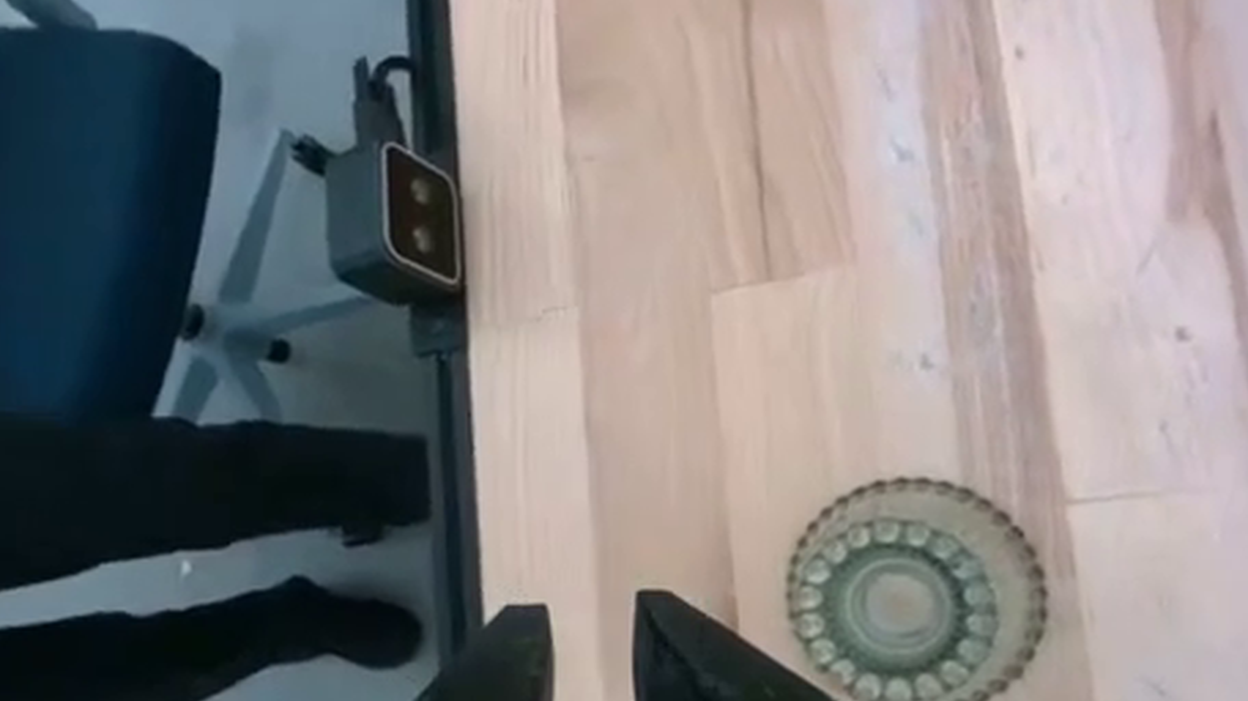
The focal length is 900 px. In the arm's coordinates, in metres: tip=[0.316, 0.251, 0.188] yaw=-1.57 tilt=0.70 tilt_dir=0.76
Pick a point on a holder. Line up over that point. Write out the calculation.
Holder: pixel (912, 595)
Going straight down, the gripper lands at: (784, 612)
Offset right in the picture ≈ 0.026 m
Offset up in the picture ≈ 0.003 m
Picture right, in the arm's axes = (cos(yaw), sin(yaw)) = (cos(-1.57), sin(-1.57)) = (0.001, -1.000)
Picture up, in the arm's axes = (-sin(yaw), cos(yaw)) = (1.000, 0.001)
Move = offset right × picture right + offset up × picture up = 0.026 × (0.001, -1.000) + 0.003 × (1.000, 0.001) = (0.003, -0.026) m
Goal = tip + move = (0.316, 0.251) + (0.003, -0.026) = (0.319, 0.225) m
Length of the move = √(0.003² + (-0.026)²) = 0.026 m
Lined up to begin with (within 0.02 m)? 0.026 ≥ 0.02, so no
